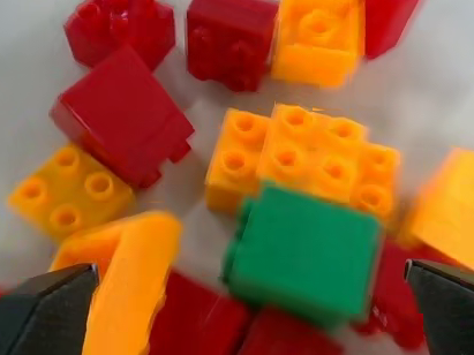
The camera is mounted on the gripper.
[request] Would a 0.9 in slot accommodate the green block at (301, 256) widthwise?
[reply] No.
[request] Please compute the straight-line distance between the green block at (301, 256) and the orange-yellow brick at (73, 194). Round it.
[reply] 0.08 m.
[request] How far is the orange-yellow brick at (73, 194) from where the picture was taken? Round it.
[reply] 0.15 m.
